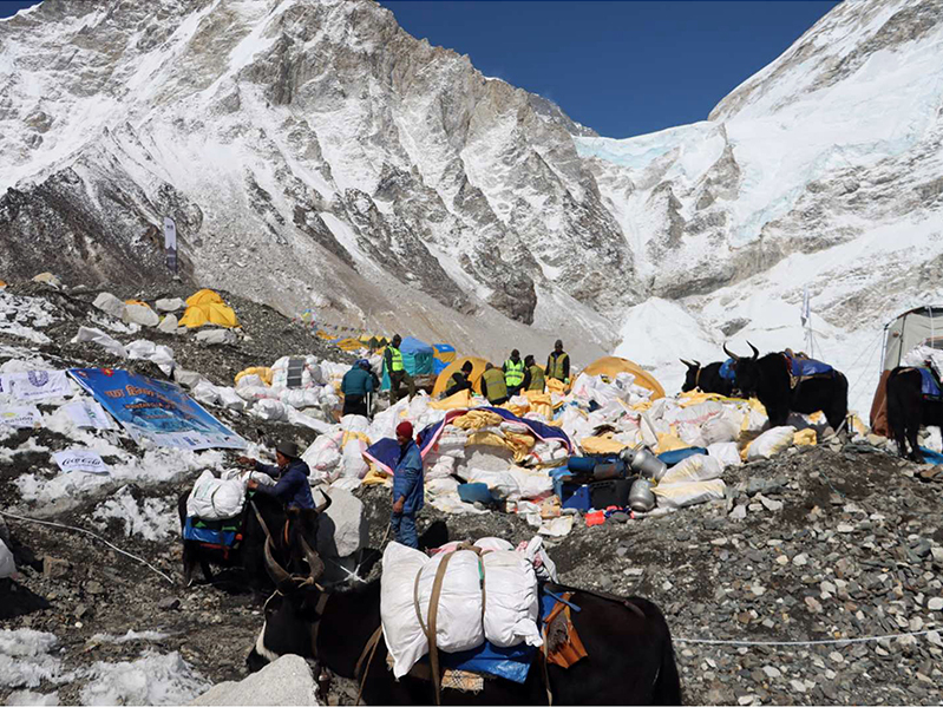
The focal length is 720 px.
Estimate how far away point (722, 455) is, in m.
6.984
